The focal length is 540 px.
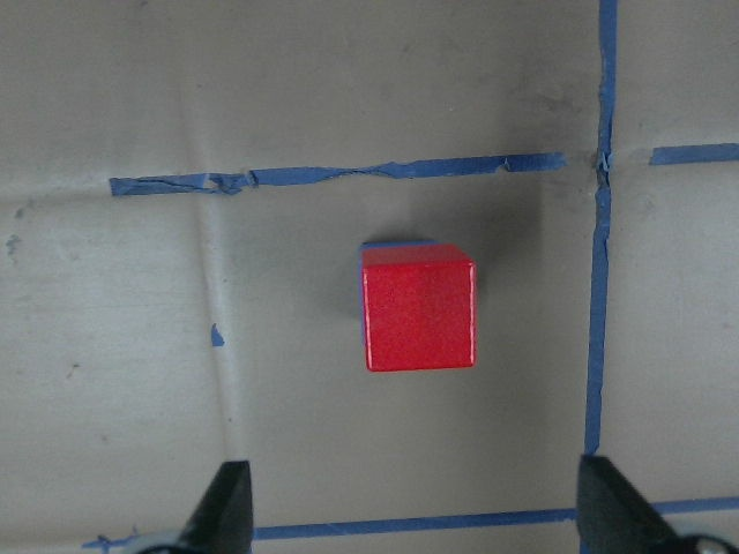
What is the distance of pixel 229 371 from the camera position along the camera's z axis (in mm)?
360

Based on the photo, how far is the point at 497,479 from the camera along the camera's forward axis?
38.2 cm

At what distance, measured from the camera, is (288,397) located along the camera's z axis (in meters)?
0.365

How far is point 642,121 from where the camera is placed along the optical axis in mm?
326

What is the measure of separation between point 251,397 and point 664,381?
0.282 metres

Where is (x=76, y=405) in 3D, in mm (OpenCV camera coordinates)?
(-201, 88, 364)

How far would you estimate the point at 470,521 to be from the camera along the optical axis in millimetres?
388

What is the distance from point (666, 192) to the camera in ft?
1.104

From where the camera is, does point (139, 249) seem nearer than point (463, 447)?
Yes

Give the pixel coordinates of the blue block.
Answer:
(398, 244)

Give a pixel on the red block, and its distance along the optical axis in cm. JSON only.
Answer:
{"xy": [418, 311], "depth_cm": 25.5}

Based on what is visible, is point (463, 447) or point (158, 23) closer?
point (158, 23)

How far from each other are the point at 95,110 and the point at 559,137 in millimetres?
280

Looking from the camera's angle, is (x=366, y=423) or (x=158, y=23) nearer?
(x=158, y=23)

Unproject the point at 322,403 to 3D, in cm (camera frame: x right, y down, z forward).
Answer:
(-3.4, 8.6, 36.6)

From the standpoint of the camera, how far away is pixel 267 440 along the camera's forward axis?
1.221ft

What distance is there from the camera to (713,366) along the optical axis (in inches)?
14.35

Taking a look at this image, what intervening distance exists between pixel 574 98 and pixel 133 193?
0.902ft

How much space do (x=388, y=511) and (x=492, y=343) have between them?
14.5 centimetres
